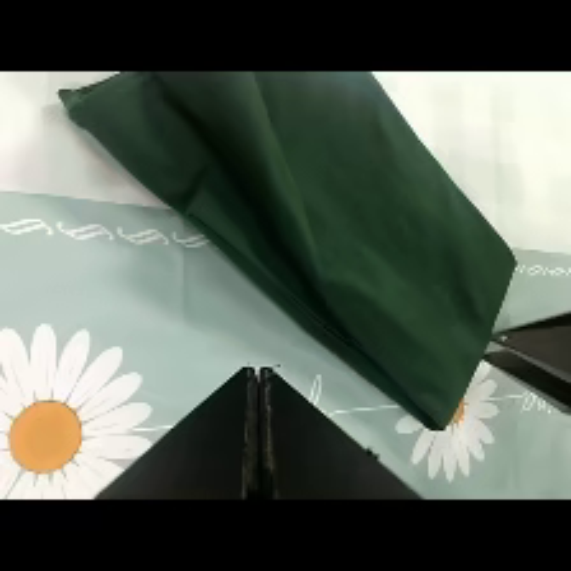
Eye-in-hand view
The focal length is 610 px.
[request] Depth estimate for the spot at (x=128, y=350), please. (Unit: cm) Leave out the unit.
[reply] 35.3
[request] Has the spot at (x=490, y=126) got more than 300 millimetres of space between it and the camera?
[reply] Yes.
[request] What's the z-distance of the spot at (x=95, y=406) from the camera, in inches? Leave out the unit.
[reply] 13.4
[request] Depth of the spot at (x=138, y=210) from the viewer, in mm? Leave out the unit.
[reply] 366
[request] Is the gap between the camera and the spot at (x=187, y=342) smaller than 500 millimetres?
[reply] Yes.
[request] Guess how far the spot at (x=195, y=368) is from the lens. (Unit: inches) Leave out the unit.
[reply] 14.7
